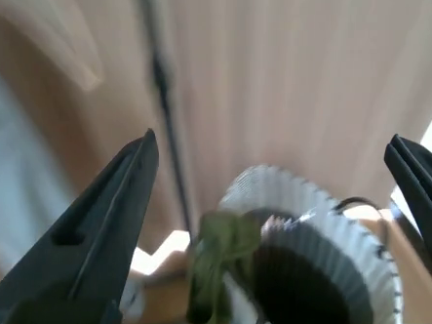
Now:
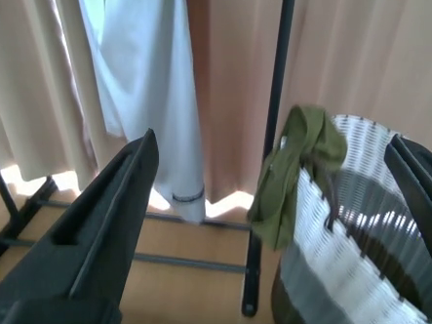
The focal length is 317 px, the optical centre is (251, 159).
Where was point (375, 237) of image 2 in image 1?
[300, 259]
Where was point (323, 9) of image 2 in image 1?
[207, 81]
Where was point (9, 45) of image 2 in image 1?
out of view
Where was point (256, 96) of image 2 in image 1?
[162, 163]
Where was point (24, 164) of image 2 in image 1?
out of view
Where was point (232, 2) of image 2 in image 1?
[109, 95]
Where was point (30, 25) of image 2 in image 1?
out of view
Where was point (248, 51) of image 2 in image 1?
[140, 130]
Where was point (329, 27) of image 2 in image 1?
[217, 95]
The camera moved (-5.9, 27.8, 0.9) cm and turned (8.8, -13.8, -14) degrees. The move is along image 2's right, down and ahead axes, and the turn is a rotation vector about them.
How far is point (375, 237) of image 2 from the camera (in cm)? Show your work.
In image 1: (300, 259)
Lens distortion: small
With the camera's turn undone = (300, 259) rotated by (-8.8, 13.8, 14) degrees = (352, 344)
Parallax in y = 344 - 237 = 107 px
Pixels from centre = 344 - 159 = 185 px
Depth = (focal length * move down - pixels from centre * move ahead) / parallax = (317 * 27.8 - 185 * 0.9) / 107 = (8812.6 - 166.5) / 107 = 8646.1 / 107 = 80.8 cm
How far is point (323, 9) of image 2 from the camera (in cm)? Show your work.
In image 1: (207, 81)
Lens distortion: small
With the camera's turn undone = (207, 81) rotated by (-8.8, 13.8, 14) degrees = (297, 132)
Parallax in y = 132 - 9 = 123 px
Pixels from centre = 132 - 159 = -27 px
Depth = (focal length * move down - pixels from centre * move ahead) / parallax = (317 * 27.8 - (-27) * 0.9) / 123 = (8812.6 - (-24.3)) / 123 = 8836.9 / 123 = 71.8 cm
